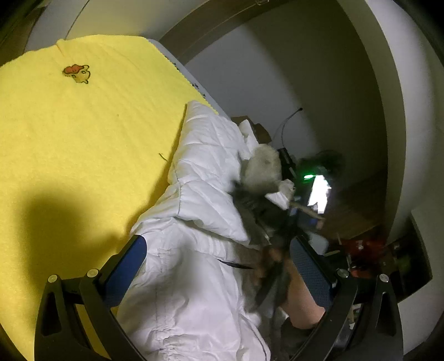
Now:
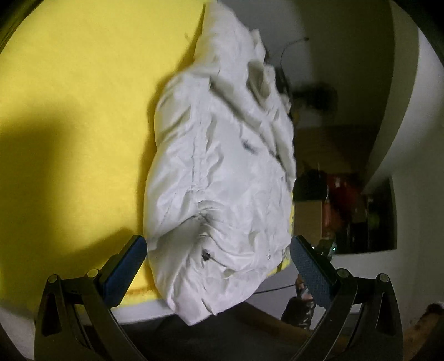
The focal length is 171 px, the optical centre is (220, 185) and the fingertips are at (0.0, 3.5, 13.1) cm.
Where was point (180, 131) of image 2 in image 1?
[139, 283]
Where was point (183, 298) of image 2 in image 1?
out of view
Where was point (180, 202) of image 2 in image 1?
[145, 338]
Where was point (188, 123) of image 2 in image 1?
[145, 275]
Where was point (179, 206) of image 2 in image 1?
[144, 341]
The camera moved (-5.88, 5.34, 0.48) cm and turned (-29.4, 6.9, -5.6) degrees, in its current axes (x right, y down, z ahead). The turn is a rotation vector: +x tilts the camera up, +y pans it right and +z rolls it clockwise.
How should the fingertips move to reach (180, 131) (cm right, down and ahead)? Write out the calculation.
In image 1: (139, 283)
Lens distortion: too large to triangulate
Depth ≈ 12.7 cm
Right of the camera ≈ -3.1 cm
Down from the camera ≈ -4.2 cm
From the fingertips = (right, down, depth) - fingertips = (-3.1, -4.2, 12.7) - (0.0, 3.5, 13.1) = (-3.1, -7.7, -0.4) cm
Would the fingertips close on that exact spot? no
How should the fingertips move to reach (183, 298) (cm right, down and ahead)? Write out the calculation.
In image 1: out of view, so can't triangulate
Depth ≈ 12.2 cm
Right of the camera ≈ -3.2 cm
Down from the camera ≈ 9.8 cm
From the fingertips = (right, down, depth) - fingertips = (-3.2, 9.8, 12.2) - (0.0, 3.5, 13.1) = (-3.2, 6.3, -0.9) cm
Would the fingertips close on that exact spot? no
